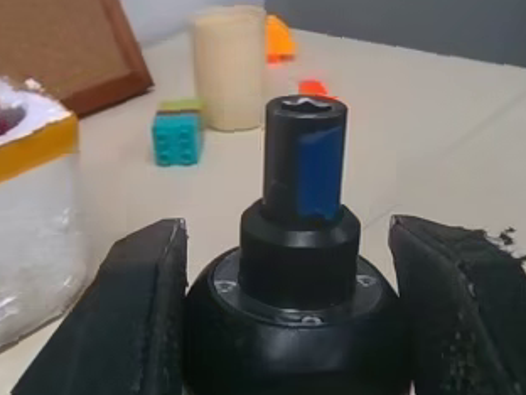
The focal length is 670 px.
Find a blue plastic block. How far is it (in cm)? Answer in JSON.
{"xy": [176, 130], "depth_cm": 47.1}
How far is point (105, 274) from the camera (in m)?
0.079
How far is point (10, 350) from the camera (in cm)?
32.0
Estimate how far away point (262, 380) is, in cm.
8.3
